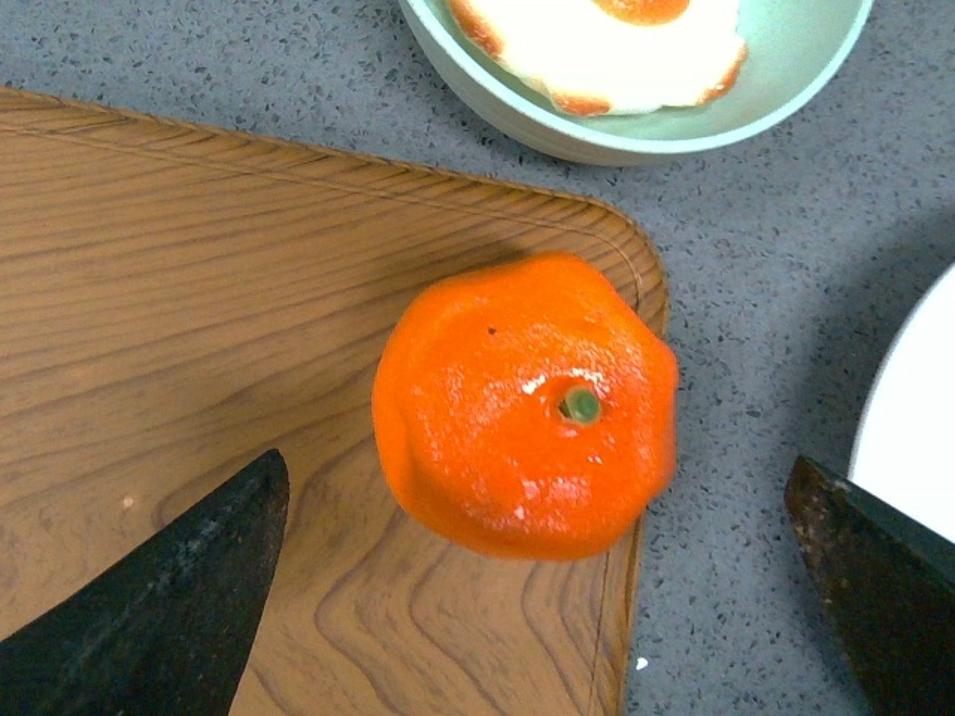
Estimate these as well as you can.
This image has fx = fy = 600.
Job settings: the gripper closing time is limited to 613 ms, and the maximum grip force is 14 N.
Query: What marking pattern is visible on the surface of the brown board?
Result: Wavy wood grain lines
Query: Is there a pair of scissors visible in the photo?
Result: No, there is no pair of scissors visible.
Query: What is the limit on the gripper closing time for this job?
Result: The gripper closing time is limited to 613 ms.
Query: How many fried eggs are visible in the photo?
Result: There is one fried egg visible.
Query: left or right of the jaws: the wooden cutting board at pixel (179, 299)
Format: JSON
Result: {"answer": "left"}
